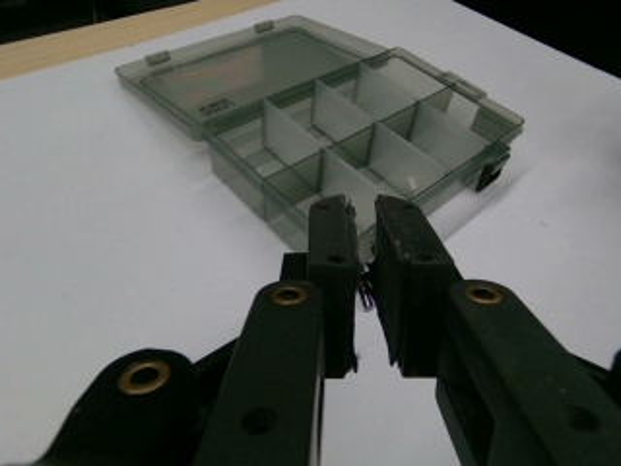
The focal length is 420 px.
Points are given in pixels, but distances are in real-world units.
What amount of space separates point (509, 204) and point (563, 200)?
0.159ft

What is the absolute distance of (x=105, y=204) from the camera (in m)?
0.280

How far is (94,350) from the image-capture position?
218 millimetres

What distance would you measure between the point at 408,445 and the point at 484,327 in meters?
0.159

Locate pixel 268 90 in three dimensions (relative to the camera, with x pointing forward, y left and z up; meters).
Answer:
(0.365, 0.036, 0.123)

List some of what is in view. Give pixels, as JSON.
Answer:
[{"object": "box", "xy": [350, 136]}]

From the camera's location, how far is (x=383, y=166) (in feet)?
0.997

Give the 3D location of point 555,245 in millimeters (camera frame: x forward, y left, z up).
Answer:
(285, -172, -9)

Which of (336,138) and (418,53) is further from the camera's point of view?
(418,53)

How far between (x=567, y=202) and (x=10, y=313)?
14.64 inches

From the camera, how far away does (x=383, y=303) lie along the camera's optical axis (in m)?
0.094

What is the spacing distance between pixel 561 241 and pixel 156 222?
27.7 centimetres

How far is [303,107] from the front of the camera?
1.108 ft

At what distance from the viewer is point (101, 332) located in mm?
224

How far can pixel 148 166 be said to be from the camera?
306 mm

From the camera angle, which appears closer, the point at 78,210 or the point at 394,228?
the point at 394,228

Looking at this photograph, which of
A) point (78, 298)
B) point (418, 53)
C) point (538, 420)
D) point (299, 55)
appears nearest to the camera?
point (538, 420)

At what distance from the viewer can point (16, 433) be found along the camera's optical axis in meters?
0.191
